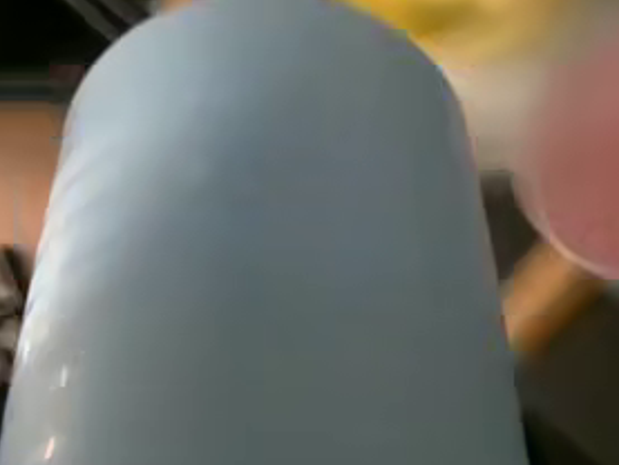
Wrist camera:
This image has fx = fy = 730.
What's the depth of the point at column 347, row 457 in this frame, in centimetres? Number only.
6.7
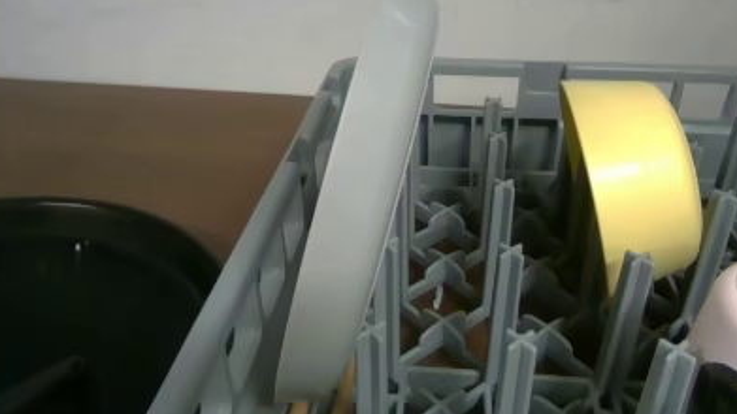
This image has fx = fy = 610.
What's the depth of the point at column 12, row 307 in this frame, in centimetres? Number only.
37.3
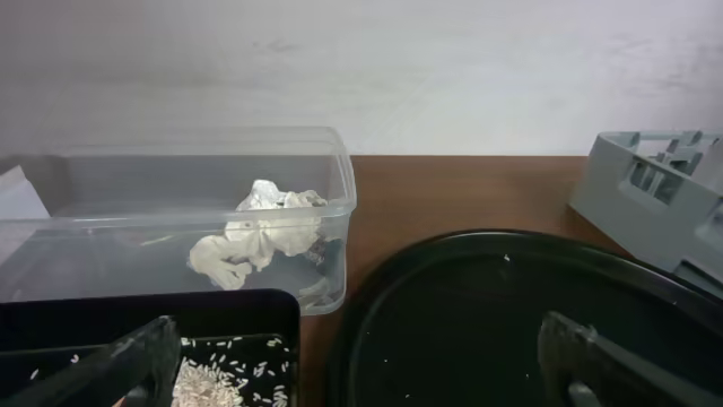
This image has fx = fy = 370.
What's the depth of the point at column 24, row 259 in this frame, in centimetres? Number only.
26.8
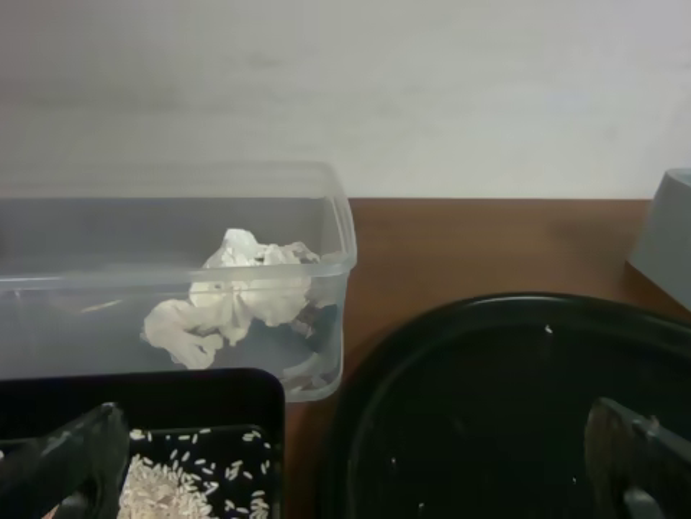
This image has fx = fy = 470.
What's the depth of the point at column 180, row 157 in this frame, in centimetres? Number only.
58.8
